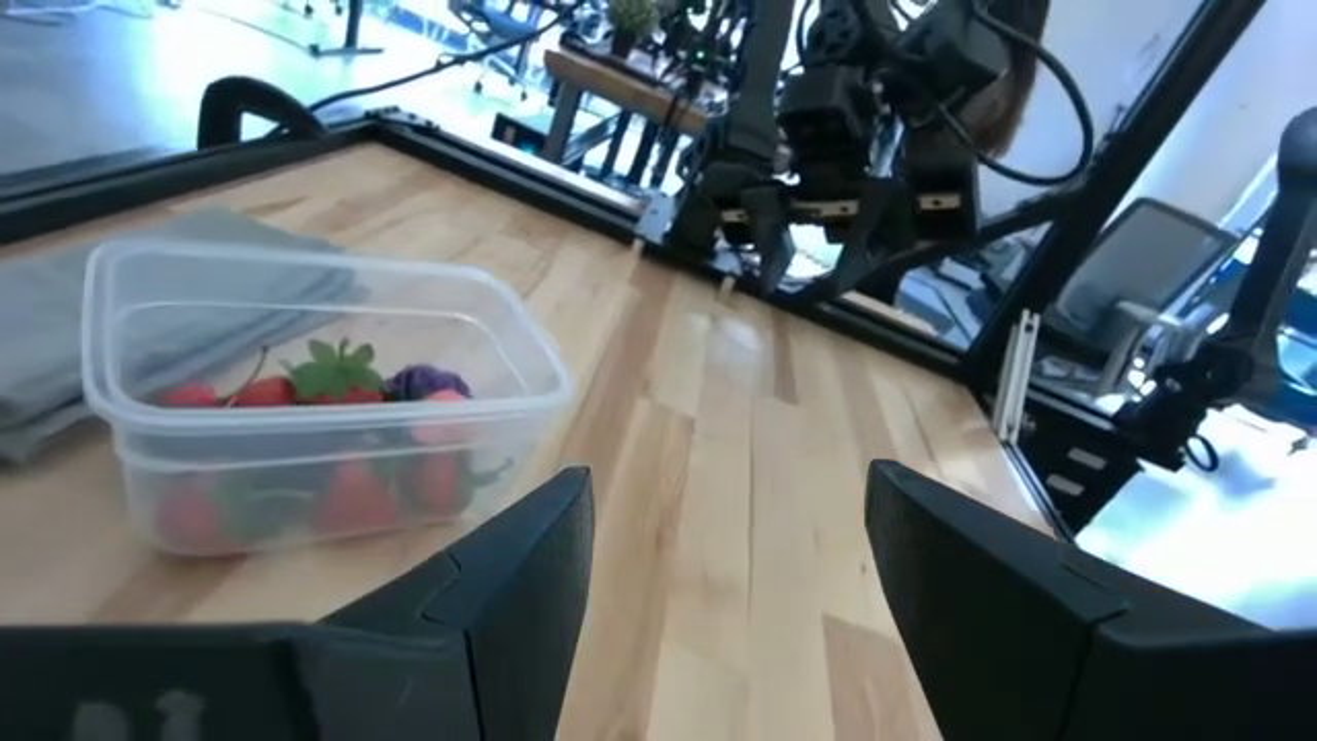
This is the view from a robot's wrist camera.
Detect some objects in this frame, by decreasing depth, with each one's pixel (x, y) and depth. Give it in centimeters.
- gray office chair: [1128, 305]; 247.9 cm
- gray folded cloth: [42, 293]; 32.5 cm
- purple berry: [410, 383]; 31.7 cm
- red strawberry: [190, 394]; 30.0 cm
- red strawberry: [264, 392]; 29.9 cm
- red strawberry: [342, 373]; 29.8 cm
- clear plastic container: [159, 315]; 28.5 cm
- red strawberry: [357, 499]; 26.5 cm
- red strawberry: [429, 433]; 25.6 cm
- red strawberry: [190, 519]; 23.5 cm

